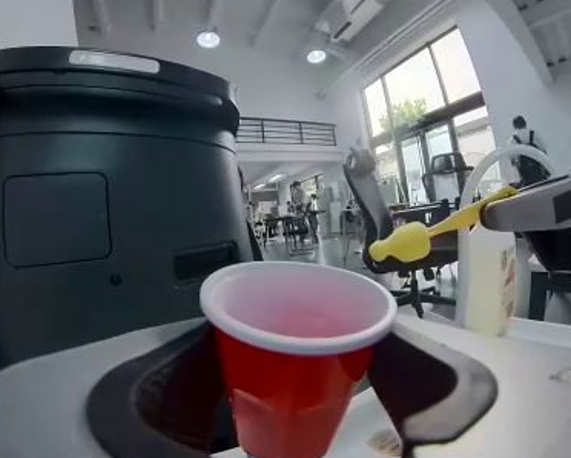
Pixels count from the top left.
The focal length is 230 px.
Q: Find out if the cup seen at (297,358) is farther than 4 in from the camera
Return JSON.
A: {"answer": false}
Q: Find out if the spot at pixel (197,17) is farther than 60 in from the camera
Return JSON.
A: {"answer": true}
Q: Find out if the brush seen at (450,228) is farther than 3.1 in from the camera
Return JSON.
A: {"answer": true}
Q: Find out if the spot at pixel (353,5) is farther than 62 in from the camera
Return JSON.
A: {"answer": true}
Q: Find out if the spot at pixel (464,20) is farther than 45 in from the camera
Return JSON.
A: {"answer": true}
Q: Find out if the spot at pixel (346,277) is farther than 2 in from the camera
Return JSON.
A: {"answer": true}
